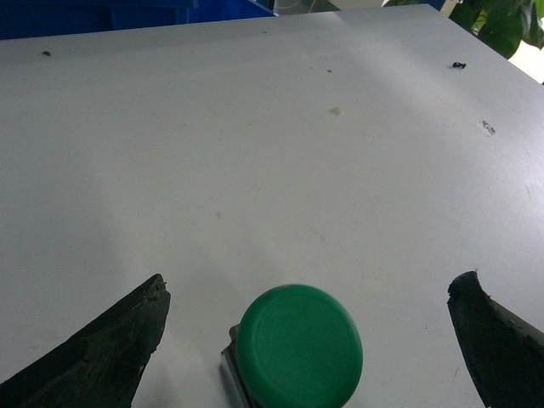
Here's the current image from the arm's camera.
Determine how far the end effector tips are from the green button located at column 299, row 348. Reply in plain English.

The green button located at column 299, row 348 is located 0.7 in from the end effector's fingertips.

